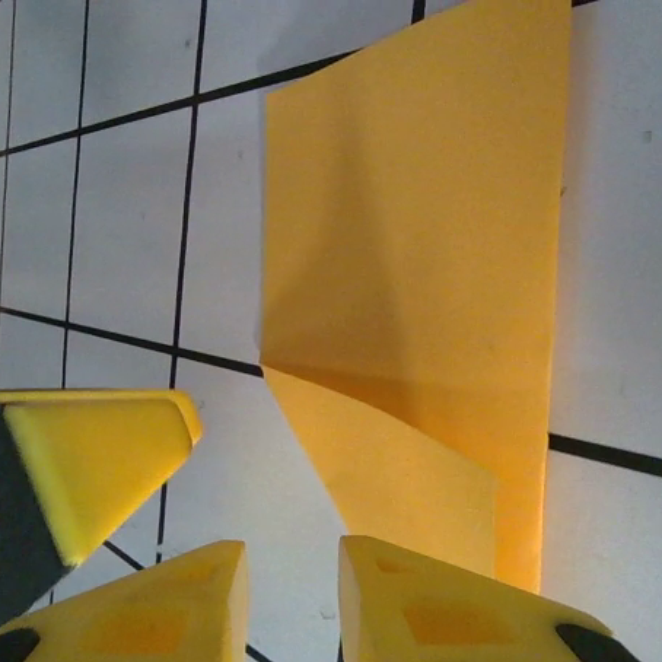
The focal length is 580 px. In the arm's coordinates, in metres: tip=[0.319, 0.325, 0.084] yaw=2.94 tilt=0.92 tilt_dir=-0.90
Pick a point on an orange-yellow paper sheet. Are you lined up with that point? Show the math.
Orange-yellow paper sheet: at (416, 153)
Spot straight below the gripper: (486, 507)
Error right in the image ≈ -0.015 m
Error up in the image ≈ 0.093 m
Image right, in the arm's axes = (cos(yaw), sin(yaw)) = (cos(2.94), sin(2.94)) = (-0.980, 0.200)
Image up, in the arm's axes = (-sin(yaw), cos(yaw)) = (-0.200, -0.980)
Move = error right × image right + error up × image up = -0.015 × (-0.980, 0.200) + 0.093 × (-0.200, -0.980) = (-0.004, -0.094) m
New position = tip + move = (0.319, 0.325) + (-0.004, -0.094) = (0.315, 0.231) m
Distance to move = √((-0.004)² + (-0.094)²) = 0.094 m
Lined up (within 0.02 m)? 0.094 ≥ 0.02, so no
